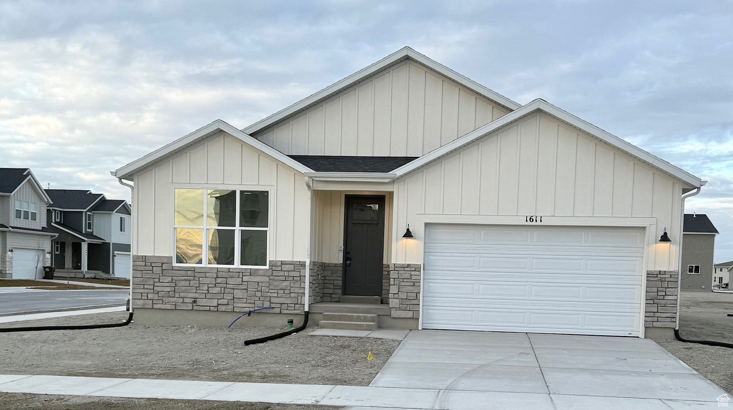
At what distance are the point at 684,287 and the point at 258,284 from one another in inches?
1479

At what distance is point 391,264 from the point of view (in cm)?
1211

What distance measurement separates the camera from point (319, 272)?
1314cm

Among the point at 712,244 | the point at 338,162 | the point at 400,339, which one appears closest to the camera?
the point at 400,339

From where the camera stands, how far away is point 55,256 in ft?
140

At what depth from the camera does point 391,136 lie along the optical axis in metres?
13.8

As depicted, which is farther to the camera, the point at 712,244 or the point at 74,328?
the point at 712,244

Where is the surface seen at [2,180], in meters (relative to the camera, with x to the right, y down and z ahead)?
(-22.20, -1.51, 37.31)

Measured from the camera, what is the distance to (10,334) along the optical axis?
1176 cm

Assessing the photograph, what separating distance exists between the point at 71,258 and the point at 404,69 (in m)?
37.0

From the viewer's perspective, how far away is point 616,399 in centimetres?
700

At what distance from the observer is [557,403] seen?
677 cm

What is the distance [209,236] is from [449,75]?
6.25 metres

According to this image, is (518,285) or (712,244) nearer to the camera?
(518,285)

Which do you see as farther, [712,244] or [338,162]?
[712,244]

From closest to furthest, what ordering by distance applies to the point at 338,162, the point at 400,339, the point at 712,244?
the point at 400,339 → the point at 338,162 → the point at 712,244

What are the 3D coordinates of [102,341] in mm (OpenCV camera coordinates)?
(-4712, 2439, 10930)

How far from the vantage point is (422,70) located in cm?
1391

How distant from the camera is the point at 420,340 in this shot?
35.5 ft

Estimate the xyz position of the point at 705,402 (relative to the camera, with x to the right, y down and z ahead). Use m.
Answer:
(3.81, 2.22, 6.88)

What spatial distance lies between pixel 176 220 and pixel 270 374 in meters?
5.56

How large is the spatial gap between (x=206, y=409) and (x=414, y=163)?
21.8ft

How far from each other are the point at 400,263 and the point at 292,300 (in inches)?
91.8
